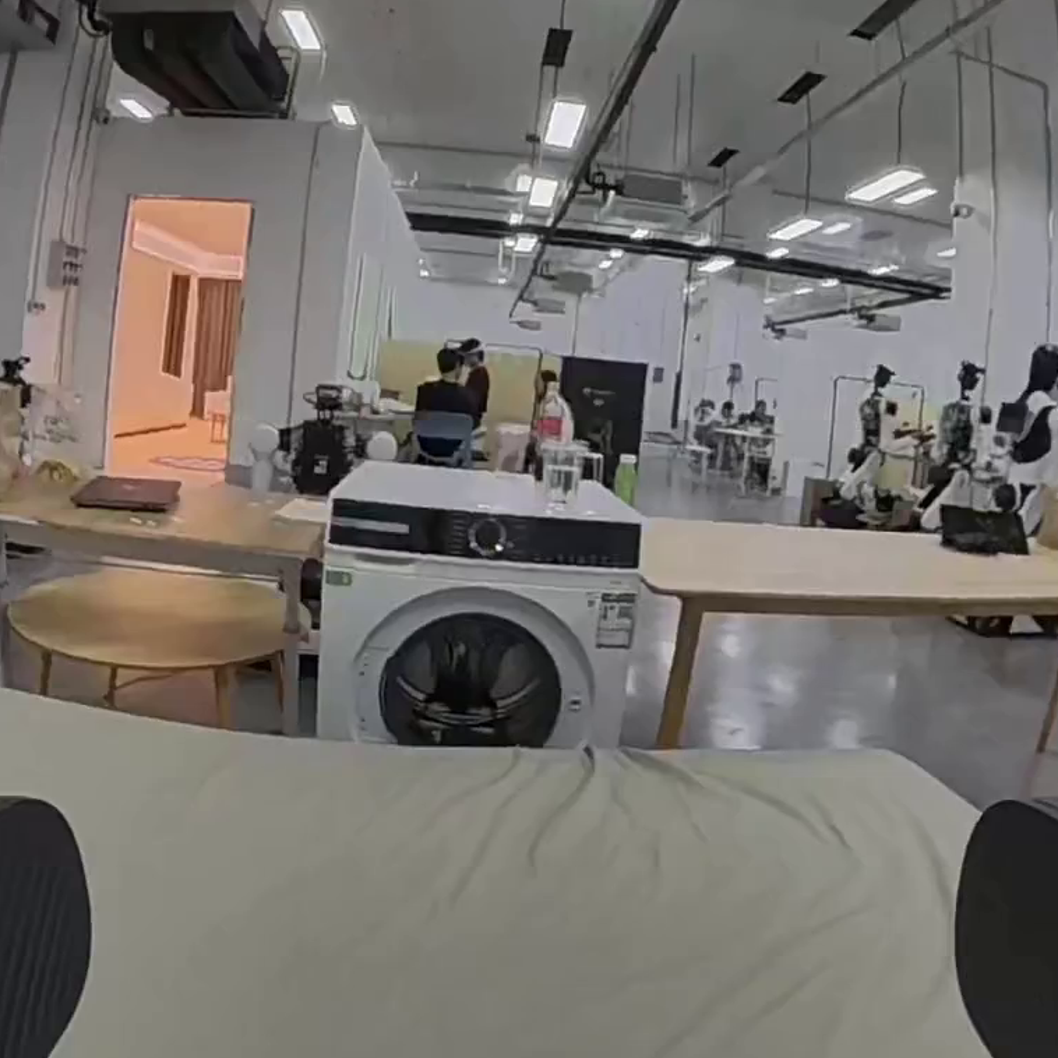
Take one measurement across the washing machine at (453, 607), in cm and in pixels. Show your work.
True size ≈ 57.3 cm
Endpoints: (322, 598), (634, 620)
Apparent size = √((634 − 322)² + (620 − 598)²) = 313 px
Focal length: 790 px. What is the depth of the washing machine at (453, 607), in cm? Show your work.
Distance = focal length × true size / apparent size = 790 × 57.3 / 313 = 144.6 cm
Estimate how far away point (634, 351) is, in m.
8.070
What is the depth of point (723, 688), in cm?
297.3
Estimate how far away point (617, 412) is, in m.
7.805
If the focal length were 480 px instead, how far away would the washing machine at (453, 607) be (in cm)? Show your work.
Distance = focal length × true size / apparent size = 480 × 57.3 / 313 = 87.9 cm
